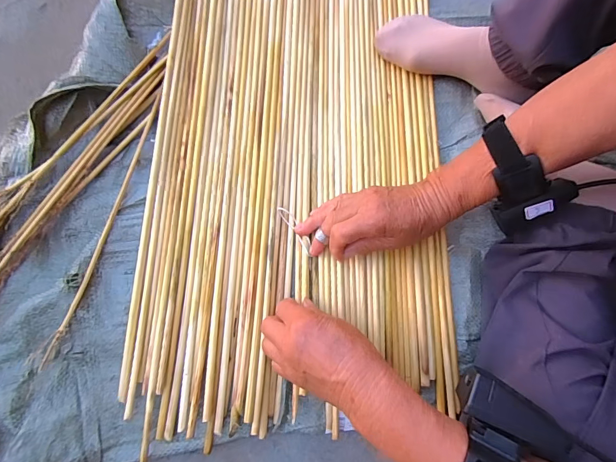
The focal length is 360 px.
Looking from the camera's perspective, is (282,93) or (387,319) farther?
(282,93)

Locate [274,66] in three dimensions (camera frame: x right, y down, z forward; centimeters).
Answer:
(-4.1, -20.1, 43.6)

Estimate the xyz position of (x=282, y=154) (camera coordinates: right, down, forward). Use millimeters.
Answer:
(-29, -89, 411)

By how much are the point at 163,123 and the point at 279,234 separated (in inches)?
6.95

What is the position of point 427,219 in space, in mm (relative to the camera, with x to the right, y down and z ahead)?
(114, -11, 339)

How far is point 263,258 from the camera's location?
1.241 feet

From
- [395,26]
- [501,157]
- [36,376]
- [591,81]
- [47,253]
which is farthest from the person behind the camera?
[395,26]

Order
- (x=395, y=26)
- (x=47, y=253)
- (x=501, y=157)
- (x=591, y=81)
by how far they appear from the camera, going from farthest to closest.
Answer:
1. (x=395, y=26)
2. (x=47, y=253)
3. (x=501, y=157)
4. (x=591, y=81)

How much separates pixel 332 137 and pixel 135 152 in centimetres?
22.8

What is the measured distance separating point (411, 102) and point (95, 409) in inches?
18.92

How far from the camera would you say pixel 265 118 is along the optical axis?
421 mm

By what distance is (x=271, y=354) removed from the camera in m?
0.332

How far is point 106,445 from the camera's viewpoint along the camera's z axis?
34.4 centimetres

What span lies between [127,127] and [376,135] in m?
0.295

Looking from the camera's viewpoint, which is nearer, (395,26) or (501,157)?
(501,157)

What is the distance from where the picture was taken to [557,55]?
0.333m

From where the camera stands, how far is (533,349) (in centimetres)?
31.7

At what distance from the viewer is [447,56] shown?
1.351 ft

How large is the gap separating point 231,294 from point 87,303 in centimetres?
15.0

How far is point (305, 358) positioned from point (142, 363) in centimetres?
17.8

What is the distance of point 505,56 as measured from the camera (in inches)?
14.66

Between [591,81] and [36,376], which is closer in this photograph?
[591,81]

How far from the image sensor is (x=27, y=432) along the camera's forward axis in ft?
1.057
